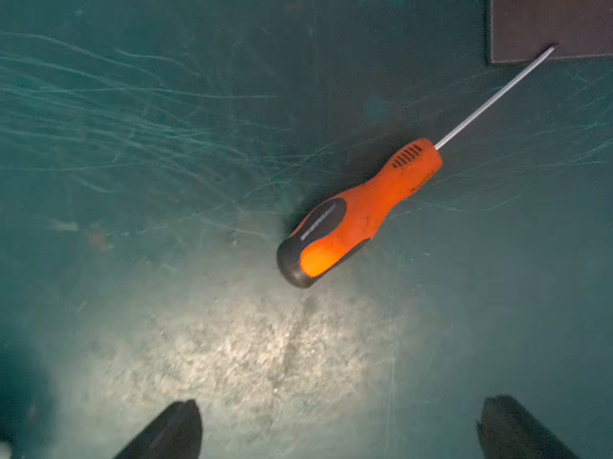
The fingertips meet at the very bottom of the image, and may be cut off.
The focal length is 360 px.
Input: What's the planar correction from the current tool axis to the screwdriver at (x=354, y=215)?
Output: Right 0.3 cm / up 2.0 cm
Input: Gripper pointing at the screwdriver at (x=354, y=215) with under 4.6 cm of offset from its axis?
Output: Yes
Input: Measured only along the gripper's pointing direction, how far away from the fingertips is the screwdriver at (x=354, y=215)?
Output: About 8.0 cm
